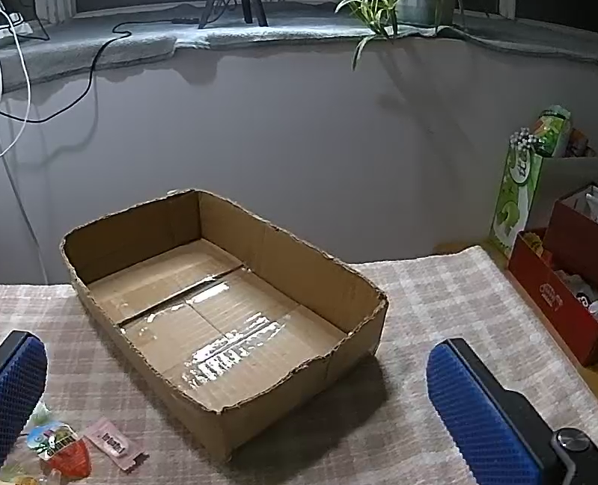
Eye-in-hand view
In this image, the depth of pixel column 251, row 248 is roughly 17.7 inches.
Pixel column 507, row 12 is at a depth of 57.0 inches.
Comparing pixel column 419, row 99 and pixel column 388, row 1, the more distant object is pixel column 419, row 99.
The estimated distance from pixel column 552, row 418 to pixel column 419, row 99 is 24.9 inches.
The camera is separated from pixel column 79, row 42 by 25.5 inches.
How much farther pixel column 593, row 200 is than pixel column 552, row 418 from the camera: 18.6 inches.
